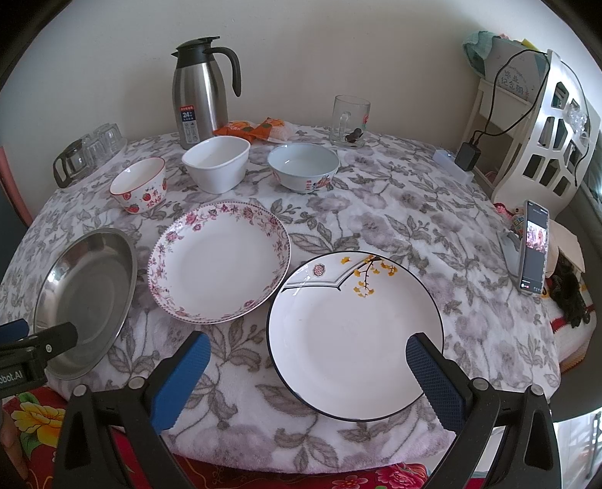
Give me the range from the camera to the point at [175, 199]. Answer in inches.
It's roughly 14.6 inches from the lens.
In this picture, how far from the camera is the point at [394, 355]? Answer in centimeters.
Maybe 21.1 centimeters.
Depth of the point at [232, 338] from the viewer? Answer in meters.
The camera is 0.223 meters from the point at [232, 338].
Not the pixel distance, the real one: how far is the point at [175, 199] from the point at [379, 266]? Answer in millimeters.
It comes to 348 millimeters.
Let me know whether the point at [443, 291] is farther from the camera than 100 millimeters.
yes
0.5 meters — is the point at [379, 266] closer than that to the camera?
yes
